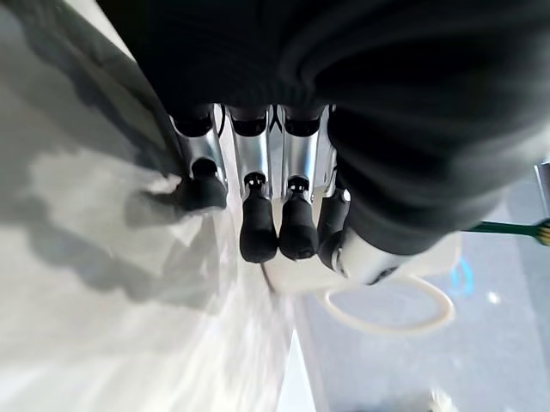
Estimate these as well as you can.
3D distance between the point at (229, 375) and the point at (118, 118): 131 mm
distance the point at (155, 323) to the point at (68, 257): 38 mm
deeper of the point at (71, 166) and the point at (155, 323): the point at (155, 323)
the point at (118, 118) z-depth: 91 mm
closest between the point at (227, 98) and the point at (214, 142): the point at (227, 98)
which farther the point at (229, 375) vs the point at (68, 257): the point at (229, 375)
